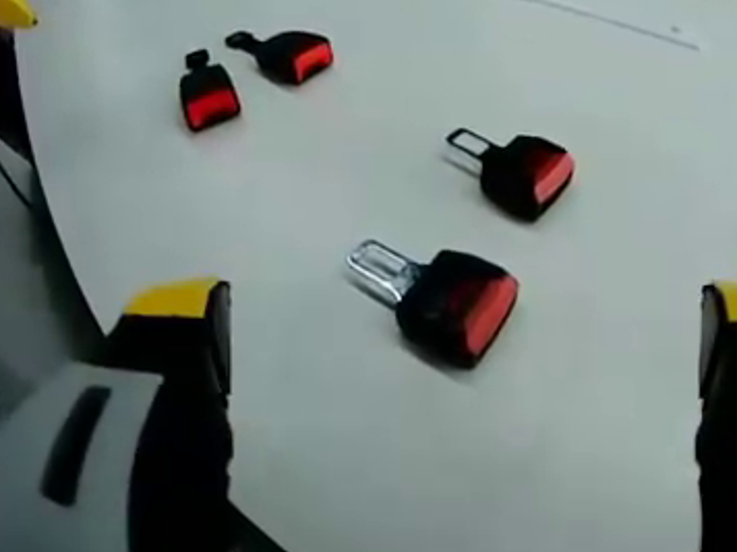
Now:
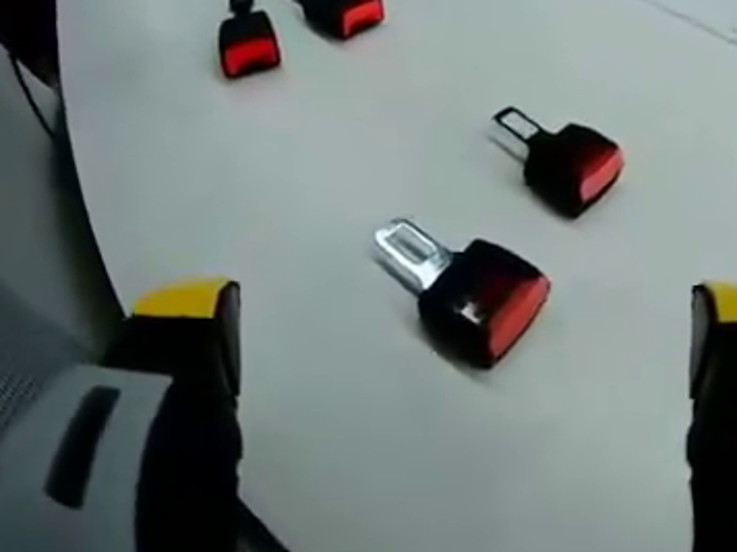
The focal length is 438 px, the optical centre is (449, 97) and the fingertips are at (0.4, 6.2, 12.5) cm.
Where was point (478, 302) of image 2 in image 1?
[451, 306]
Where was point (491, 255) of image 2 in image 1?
[458, 262]
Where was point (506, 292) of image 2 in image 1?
[476, 294]
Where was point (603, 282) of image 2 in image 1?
[569, 277]
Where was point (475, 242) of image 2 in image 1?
[441, 253]
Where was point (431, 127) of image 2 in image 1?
[387, 155]
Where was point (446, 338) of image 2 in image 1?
[424, 343]
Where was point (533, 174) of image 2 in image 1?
[488, 186]
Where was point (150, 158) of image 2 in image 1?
[125, 212]
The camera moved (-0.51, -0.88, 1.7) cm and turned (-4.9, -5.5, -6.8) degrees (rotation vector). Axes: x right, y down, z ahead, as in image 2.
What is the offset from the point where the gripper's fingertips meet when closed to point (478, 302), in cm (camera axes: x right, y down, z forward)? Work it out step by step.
Match in image 1: (451, 306)
Lens distortion: large, but it has little effect on this depth
With the camera's turn undone = (451, 306) rotated by (4.9, 5.5, 6.8) degrees = (470, 263)
Shift in y = 263 − 302 = -39 px
Pixels from centre = 263 − 97 = 166 px
Depth = (focal length × move down − pixels from centre × move ahead) / shift = (438 × (-0.88) − 166 × 1.7) / (-39) = (-385.44 − 282.2) / (-39) = -667.64 / (-39) = 17.1 cm
Right of the camera ≈ 1.2 cm
Down from the camera ≈ 8.7 cm
From the fingertips = (right, down, depth) − fingertips = (1.2, 8.7, 17.1) − (0.4, 6.2, 12.5) = (0.8, 2.5, 4.6) cm
Between the fingers? no
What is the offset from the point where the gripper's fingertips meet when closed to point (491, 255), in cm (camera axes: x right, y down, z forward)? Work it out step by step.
Match in image 1: (458, 262)
Lens distortion: small
With the camera's turn undone = (458, 262) rotated by (4.9, 5.5, 6.8) degrees = (482, 224)
Shift in y = 224 − 255 = -31 px
Pixels from centre = 224 − 97 = 127 px
Depth = (focal length × move down − pixels from centre × move ahead) / shift = (438 × (-0.88) − 127 × 1.7) / (-31) = (-385.44 − 215.9) / (-31) = -601.34 / (-31) = 19.4 cm
Right of the camera ≈ 1.9 cm
Down from the camera ≈ 7.4 cm
From the fingertips = (right, down, depth) − fingertips = (1.9, 7.4, 19.4) − (0.4, 6.2, 12.5) = (1.5, 1.2, 6.9) cm
Between the fingers? no
